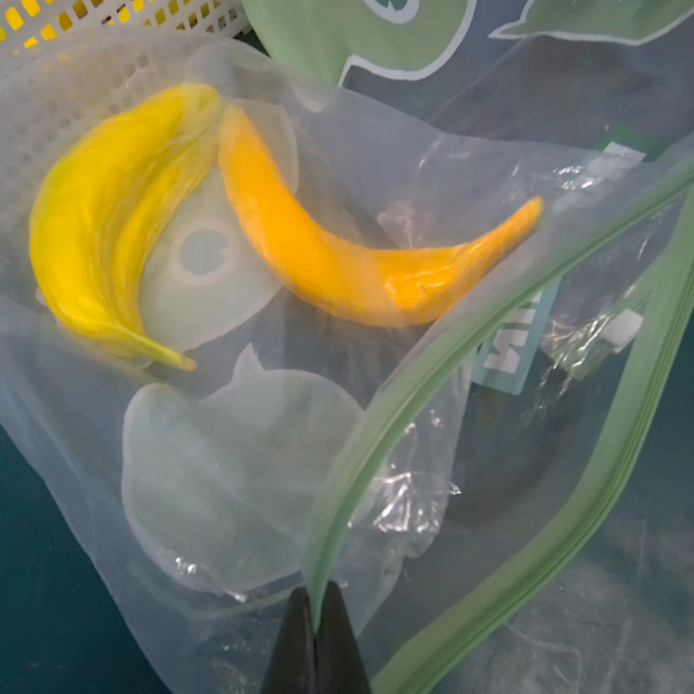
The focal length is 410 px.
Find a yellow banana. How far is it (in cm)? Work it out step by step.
Location: (95, 185)
Edges: (106, 350), (130, 110)
Span in pixels = √((130 − 106)² + (350 − 110)²) = 241 px
Actual span ≈ 10.9 cm
Depth = focal length × actual span / span in pixels = 410 × 10.9 / 241 = 18.5 cm
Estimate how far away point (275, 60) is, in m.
0.227
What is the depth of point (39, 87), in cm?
21.4
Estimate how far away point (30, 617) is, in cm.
17.6
